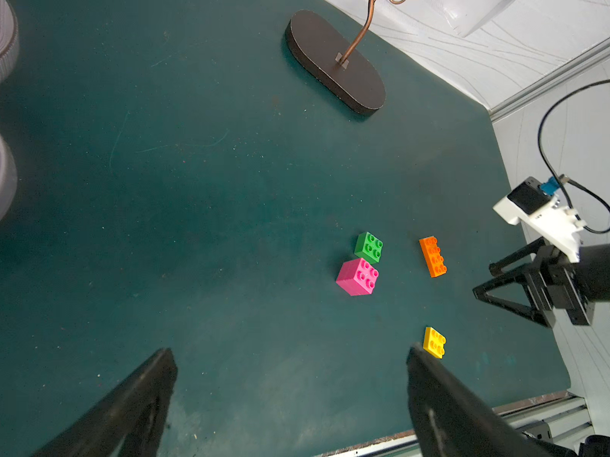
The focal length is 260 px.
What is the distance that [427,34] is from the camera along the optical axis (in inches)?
23.81

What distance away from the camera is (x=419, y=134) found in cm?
54.8

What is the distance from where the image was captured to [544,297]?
0.31 meters

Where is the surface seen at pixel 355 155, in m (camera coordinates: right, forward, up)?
(0.082, 0.428, 0.114)

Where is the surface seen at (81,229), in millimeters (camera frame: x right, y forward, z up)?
(-201, 221, -1)

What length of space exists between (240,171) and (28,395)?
0.840 feet

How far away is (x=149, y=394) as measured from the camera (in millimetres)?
79

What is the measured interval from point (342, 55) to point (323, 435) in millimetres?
532

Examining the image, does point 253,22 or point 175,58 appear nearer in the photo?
point 175,58

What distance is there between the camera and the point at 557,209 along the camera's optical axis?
29.3 centimetres

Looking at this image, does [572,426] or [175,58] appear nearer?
[175,58]

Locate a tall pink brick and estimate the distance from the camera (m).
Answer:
(357,277), 0.319 m

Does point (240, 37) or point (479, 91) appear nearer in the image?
point (240, 37)

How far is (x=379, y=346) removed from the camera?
1.153ft

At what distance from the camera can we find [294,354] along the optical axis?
28.9cm

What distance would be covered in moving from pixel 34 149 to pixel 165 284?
161 millimetres

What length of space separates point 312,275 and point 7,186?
281mm

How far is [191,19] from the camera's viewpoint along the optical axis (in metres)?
0.33
